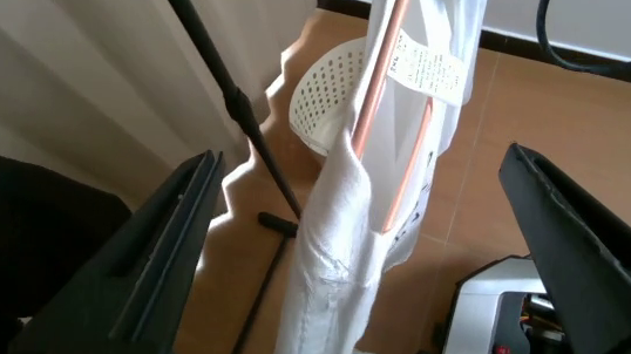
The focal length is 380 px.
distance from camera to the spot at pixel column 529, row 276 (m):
0.894
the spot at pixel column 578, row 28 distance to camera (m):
1.148
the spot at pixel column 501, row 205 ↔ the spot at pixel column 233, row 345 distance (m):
0.938
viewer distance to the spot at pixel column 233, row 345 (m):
1.131
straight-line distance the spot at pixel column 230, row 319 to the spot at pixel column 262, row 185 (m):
0.443
